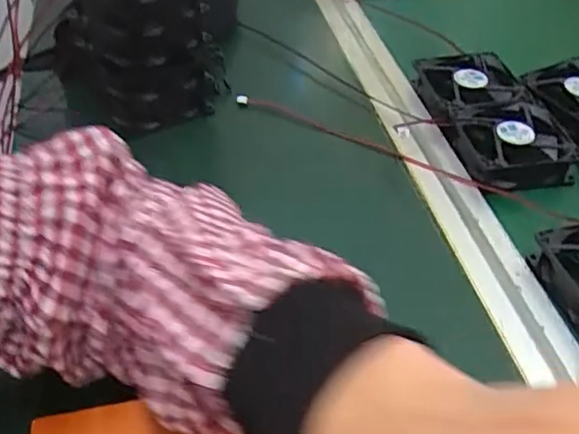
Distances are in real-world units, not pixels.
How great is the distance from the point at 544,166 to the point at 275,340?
32.4 cm

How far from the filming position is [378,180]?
489 millimetres

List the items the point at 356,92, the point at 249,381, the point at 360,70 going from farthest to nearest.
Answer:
the point at 360,70
the point at 356,92
the point at 249,381

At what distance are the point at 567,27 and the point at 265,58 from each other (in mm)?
542

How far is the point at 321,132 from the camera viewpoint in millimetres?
525

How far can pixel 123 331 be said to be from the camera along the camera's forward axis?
0.303 meters

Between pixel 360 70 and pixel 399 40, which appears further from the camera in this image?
pixel 399 40

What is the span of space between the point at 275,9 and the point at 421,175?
0.341 meters

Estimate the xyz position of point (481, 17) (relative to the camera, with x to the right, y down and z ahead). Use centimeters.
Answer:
(26.2, -27.1, 86.3)

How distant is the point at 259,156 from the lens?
0.541m

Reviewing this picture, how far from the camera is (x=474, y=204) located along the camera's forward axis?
1.496 ft

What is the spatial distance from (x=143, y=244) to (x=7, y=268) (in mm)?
55

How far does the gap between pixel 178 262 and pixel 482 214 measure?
0.862 feet

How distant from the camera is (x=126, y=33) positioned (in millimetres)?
469

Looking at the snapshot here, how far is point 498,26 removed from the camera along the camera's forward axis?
0.893 m

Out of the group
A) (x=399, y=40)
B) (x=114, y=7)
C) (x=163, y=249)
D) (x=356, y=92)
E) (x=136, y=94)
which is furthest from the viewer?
(x=399, y=40)

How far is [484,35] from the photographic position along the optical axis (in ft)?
3.031

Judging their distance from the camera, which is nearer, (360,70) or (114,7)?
(114,7)

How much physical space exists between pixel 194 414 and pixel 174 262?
6.3 centimetres

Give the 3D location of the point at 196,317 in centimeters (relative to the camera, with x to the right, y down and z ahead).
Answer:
(-3.6, 4.0, 24.9)

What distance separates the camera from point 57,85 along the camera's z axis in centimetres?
56.7

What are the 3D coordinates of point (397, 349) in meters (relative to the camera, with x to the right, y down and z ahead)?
(0.036, 0.043, 0.206)

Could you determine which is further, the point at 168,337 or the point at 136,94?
the point at 136,94
